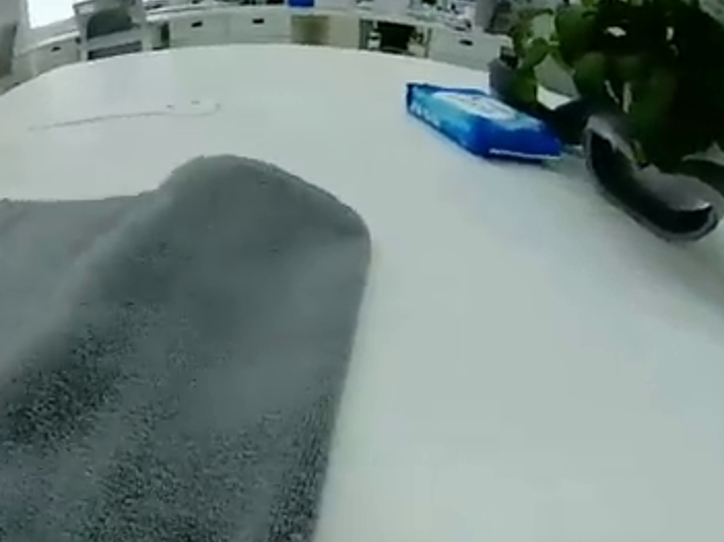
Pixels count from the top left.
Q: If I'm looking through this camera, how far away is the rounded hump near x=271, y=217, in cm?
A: About 23 cm.
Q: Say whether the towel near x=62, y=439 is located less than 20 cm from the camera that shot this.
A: Yes.
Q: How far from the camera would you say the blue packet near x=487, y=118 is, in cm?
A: I'd estimate 41 cm.
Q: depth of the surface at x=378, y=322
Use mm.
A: It's about 204 mm away.
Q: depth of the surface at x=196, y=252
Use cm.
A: Looks like 20 cm.
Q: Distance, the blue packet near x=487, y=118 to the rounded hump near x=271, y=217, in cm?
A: Around 28 cm.
